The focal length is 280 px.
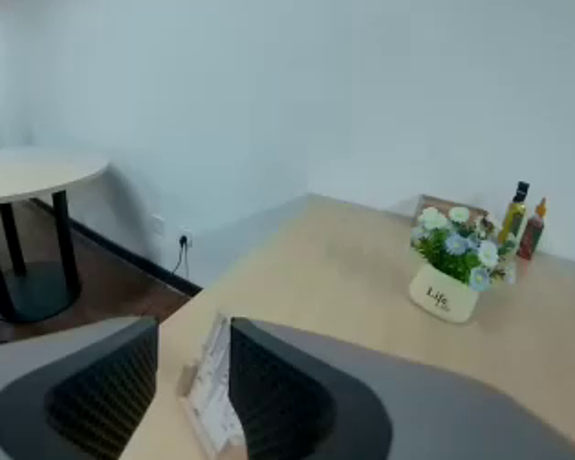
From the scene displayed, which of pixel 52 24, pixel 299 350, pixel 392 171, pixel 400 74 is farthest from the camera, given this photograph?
pixel 52 24

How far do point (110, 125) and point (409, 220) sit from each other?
1477 mm

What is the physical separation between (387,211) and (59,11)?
2.19 meters

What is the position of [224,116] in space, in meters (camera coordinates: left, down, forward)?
(0.234, -0.450, 1.017)

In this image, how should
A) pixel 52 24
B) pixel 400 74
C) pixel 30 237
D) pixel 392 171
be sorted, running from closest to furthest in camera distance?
1. pixel 400 74
2. pixel 392 171
3. pixel 52 24
4. pixel 30 237

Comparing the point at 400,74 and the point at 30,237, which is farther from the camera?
the point at 30,237

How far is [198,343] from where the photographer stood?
0.36 meters

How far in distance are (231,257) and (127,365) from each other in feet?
3.95

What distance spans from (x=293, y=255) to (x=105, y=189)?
4.589ft

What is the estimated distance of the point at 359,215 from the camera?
0.90m

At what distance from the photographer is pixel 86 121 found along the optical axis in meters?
1.27

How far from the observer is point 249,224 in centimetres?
116.7

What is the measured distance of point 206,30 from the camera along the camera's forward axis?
35.02 inches

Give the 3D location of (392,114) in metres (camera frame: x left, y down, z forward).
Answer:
(-0.348, -0.348, 0.851)

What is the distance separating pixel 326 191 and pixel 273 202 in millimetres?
212

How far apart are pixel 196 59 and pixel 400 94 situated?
777 mm

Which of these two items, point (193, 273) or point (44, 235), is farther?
point (44, 235)

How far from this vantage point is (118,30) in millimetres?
980

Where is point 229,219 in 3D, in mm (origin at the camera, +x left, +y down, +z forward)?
(246, -45, 1188)

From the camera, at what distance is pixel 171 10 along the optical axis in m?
0.88

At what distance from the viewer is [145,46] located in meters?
0.98

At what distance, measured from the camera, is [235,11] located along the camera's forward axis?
0.83 meters
